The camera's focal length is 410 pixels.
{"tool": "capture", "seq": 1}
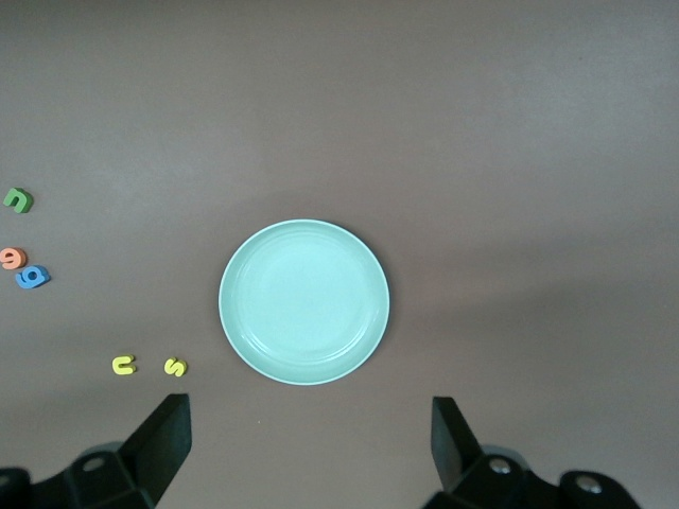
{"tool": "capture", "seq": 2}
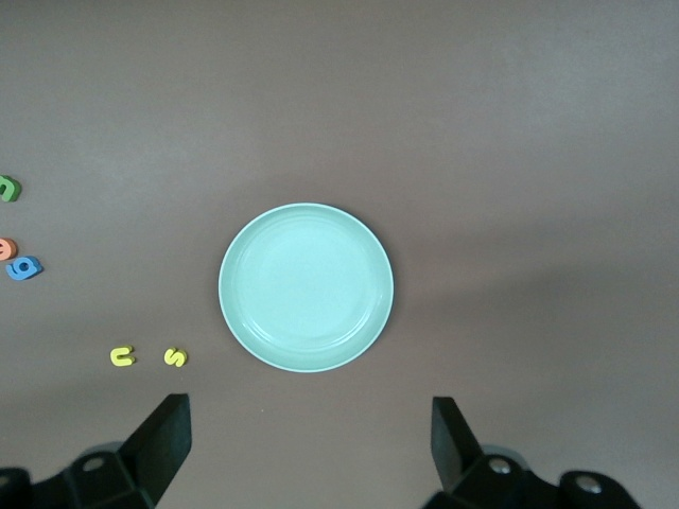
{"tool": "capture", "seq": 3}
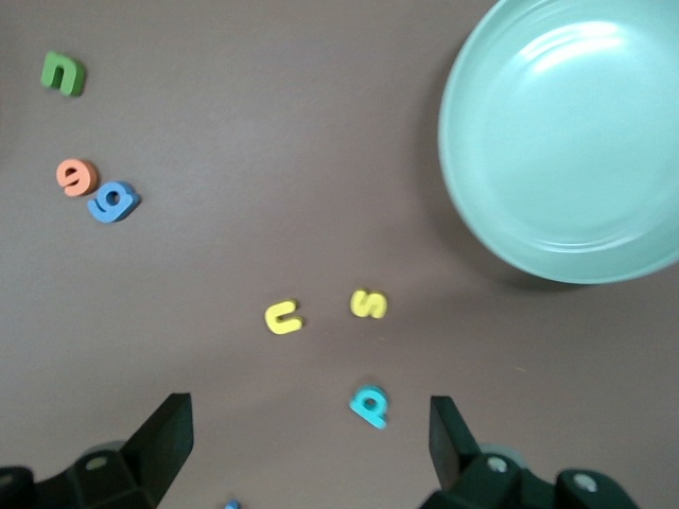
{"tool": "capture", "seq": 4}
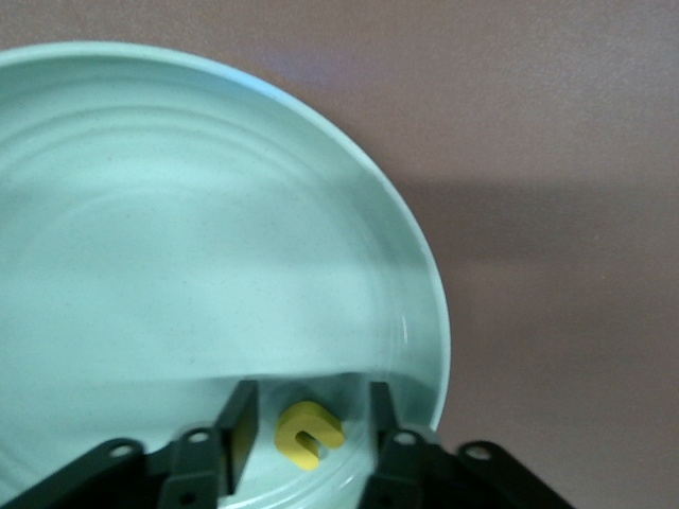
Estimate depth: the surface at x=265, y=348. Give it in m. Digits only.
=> 0.155
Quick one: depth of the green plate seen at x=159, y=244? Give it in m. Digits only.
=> 0.142
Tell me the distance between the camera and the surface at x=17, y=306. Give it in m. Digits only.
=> 0.143
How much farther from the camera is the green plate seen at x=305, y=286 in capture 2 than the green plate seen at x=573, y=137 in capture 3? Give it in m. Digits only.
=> 0.215
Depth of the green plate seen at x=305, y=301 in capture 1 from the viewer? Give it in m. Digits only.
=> 0.499
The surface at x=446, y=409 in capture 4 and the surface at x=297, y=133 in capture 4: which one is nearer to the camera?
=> surface at x=297, y=133 in capture 4
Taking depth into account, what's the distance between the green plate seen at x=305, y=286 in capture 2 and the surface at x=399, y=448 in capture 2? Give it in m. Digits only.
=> 0.248
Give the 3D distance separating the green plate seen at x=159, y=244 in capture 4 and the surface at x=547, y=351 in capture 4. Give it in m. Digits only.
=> 0.157
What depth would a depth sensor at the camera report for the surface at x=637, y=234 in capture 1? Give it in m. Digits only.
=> 0.488
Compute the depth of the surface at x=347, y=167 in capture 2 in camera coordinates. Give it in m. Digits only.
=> 0.468
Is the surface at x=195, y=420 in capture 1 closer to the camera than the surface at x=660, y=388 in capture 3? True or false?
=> False
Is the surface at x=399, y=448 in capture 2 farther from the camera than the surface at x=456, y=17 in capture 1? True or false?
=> True
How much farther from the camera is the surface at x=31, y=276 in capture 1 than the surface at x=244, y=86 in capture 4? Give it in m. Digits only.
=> 0.386
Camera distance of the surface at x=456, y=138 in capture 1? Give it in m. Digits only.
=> 0.474
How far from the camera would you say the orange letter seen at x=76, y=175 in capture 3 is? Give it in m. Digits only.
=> 0.298
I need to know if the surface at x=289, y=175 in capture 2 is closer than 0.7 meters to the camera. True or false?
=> True
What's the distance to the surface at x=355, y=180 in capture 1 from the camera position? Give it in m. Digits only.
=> 0.481
